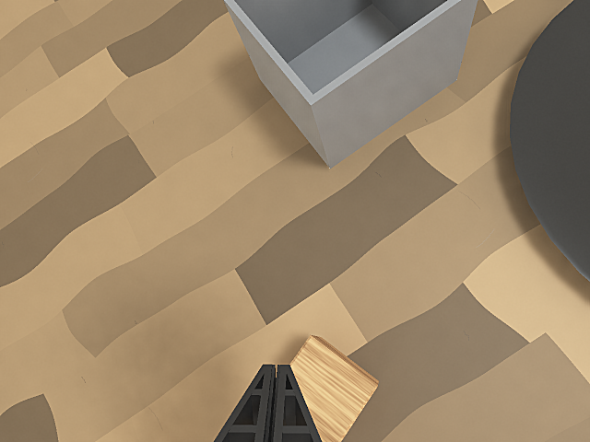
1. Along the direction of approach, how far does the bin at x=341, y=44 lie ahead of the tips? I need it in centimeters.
23.0 centimeters
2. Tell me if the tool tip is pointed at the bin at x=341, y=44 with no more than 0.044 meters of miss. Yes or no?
no
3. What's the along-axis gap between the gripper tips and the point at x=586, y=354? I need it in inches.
2.8 inches
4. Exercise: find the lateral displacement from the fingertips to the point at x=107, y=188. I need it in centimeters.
left 13.8 centimeters
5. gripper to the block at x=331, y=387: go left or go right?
right
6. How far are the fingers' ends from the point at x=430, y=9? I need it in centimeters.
22.5 centimeters
